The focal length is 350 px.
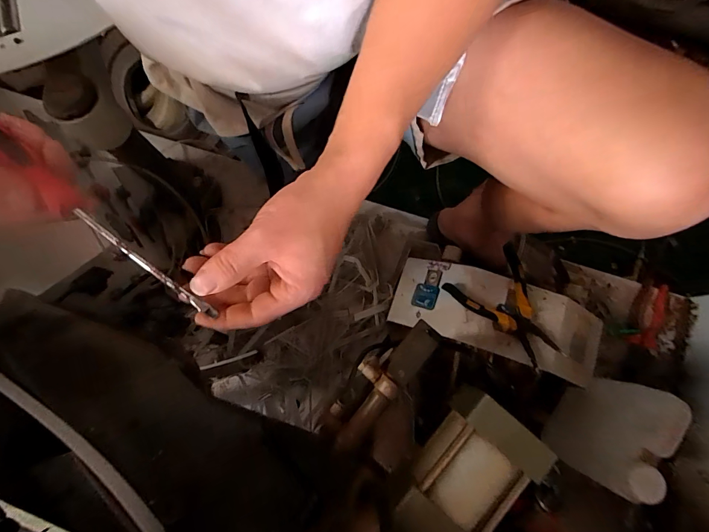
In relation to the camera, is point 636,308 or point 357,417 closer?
point 357,417

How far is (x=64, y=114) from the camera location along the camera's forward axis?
1.537 ft

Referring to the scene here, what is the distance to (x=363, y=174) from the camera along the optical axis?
0.259 metres

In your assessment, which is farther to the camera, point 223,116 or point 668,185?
point 223,116

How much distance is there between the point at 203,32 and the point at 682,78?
0.344 meters

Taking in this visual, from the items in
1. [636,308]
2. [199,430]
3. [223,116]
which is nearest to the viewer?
[199,430]

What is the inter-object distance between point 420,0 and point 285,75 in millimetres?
145

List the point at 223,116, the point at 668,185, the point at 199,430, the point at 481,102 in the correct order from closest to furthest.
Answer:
the point at 668,185 < the point at 481,102 < the point at 199,430 < the point at 223,116

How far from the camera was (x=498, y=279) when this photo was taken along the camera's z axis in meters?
0.544

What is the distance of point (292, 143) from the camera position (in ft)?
1.527

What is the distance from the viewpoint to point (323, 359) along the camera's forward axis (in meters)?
0.665

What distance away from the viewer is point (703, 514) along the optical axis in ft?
1.764

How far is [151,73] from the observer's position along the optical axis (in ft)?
1.470

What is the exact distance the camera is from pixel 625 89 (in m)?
0.241

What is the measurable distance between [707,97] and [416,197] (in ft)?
3.623

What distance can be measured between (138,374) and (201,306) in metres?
0.183

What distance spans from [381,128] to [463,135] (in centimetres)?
11.5

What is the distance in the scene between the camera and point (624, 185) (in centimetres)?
23.8

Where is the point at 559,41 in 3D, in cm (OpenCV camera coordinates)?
(15.8, -17.3, 27.2)

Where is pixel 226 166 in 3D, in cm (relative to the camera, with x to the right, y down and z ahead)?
(-28.2, -22.0, 77.6)

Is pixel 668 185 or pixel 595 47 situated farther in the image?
pixel 595 47

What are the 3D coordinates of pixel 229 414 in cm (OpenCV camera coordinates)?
(-13.2, 15.7, 37.2)

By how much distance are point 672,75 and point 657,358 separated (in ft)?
2.009
